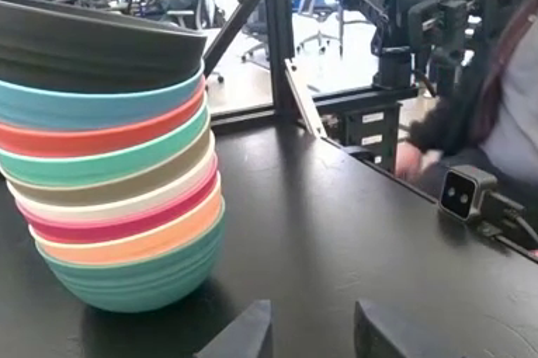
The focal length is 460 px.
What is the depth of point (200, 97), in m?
0.306
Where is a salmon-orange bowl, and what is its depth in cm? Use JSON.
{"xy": [143, 246], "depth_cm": 31.6}
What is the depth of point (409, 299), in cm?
36.7
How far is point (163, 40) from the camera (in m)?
0.253
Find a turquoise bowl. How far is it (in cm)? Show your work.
Location: (131, 288)
Edges: (65, 286), (218, 254)
Size in pixels = √((218 − 65)² + (286 − 254)²) = 156 px
Actual size ≈ 11.9 cm
Distance = focal length × actual size / size in pixels = 460 × 11.9 / 156 = 35.1 cm
